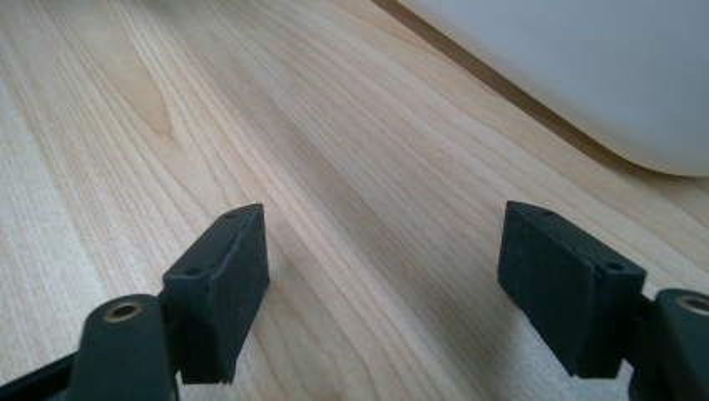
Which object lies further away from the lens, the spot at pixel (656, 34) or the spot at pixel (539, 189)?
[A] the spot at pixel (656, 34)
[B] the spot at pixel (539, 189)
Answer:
B
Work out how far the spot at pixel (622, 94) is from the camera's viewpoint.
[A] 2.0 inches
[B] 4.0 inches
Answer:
B
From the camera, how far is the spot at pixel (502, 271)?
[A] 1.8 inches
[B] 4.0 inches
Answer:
B
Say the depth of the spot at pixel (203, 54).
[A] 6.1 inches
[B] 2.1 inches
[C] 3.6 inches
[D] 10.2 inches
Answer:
A
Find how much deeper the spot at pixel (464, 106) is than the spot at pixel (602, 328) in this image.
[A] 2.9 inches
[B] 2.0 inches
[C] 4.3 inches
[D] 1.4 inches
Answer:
A
